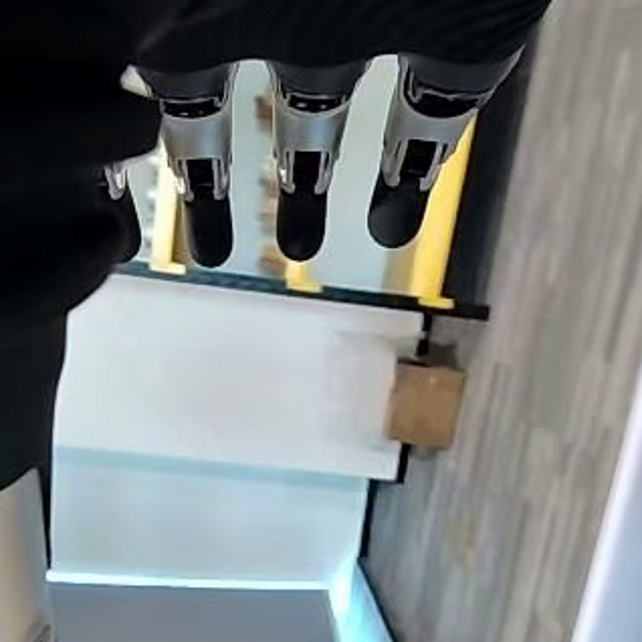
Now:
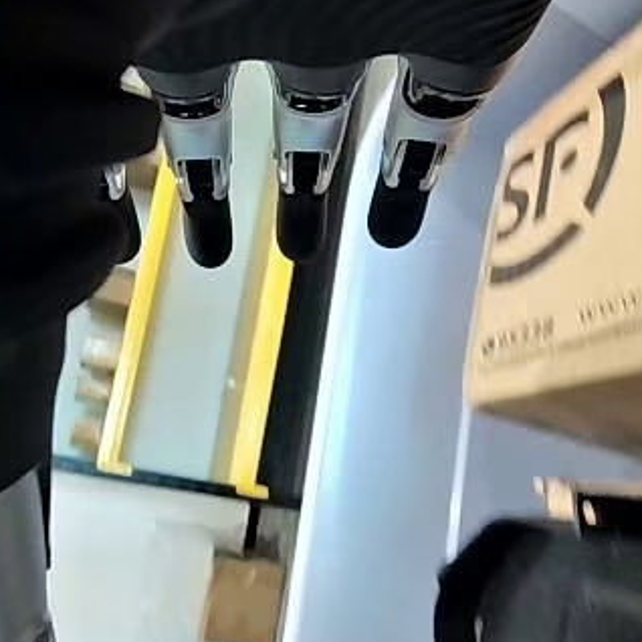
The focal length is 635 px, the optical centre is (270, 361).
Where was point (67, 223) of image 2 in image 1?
on the gripper
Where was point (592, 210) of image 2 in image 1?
out of view
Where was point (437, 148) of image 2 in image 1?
on the gripper
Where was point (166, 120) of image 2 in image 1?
on the gripper
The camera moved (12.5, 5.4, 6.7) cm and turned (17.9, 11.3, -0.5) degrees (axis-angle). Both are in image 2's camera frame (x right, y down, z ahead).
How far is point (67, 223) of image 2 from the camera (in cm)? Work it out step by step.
Same point in image 1: it moves with the camera, so can't triangulate
Depth by eye ≈ 5.8 cm
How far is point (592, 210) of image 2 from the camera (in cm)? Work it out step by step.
Same point in image 1: out of view, so can't triangulate
Depth by eye ≈ 22.0 cm
